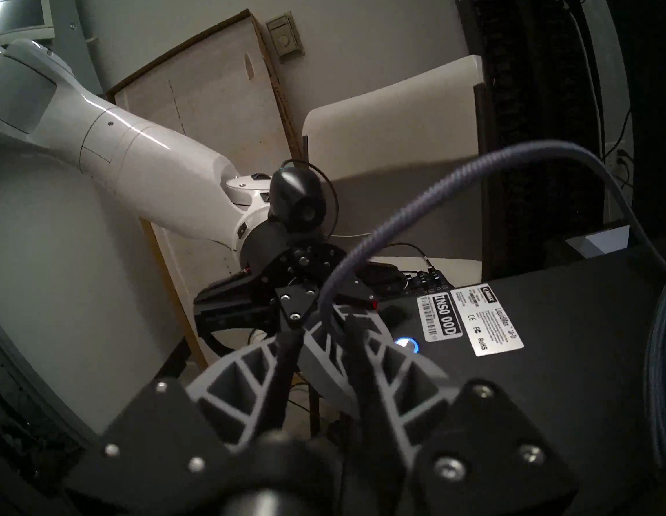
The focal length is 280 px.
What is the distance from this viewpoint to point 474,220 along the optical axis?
102.0cm

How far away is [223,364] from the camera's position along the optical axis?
8.6 centimetres

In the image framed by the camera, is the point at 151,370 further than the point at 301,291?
Yes

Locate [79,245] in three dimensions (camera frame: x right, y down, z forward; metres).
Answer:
(-0.953, -0.049, 0.909)

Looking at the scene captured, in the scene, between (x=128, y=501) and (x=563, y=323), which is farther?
(x=563, y=323)

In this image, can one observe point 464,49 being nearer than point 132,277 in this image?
Yes

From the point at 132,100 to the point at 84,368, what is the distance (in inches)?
38.34

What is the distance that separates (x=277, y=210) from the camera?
0.618ft

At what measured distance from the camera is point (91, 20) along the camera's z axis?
776 mm

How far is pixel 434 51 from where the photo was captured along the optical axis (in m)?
0.78

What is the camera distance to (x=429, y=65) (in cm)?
80.0

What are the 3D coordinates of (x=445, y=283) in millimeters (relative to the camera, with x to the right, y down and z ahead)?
(209, 47, 521)

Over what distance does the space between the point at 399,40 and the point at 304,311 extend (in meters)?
0.95

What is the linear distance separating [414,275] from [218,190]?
47.1 cm

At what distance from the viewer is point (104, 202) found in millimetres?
1033

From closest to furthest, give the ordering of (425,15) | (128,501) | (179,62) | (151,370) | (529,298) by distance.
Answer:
(128,501) < (529,298) < (425,15) < (179,62) < (151,370)

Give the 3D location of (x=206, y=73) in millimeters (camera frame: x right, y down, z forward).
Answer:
(-391, -581, 796)

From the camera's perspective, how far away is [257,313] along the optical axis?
177 millimetres

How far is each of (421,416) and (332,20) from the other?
40.86 inches

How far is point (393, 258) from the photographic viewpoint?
774mm

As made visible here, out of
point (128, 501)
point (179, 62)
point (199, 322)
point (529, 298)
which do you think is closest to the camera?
point (128, 501)

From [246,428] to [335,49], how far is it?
3.326 ft

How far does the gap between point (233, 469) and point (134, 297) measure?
53.25 inches
